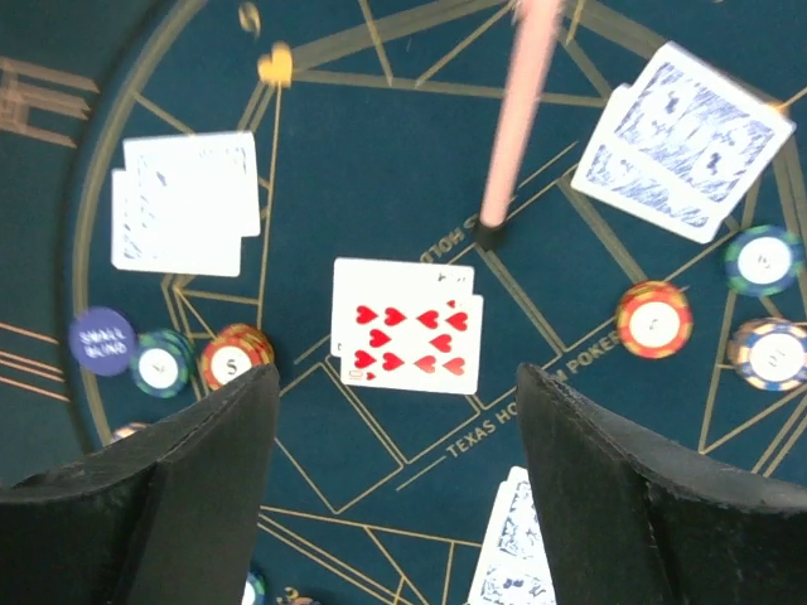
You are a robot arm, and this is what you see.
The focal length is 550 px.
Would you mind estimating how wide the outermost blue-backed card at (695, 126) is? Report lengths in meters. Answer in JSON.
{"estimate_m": 0.088}

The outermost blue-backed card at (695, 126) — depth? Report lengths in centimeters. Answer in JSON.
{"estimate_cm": 31.6}

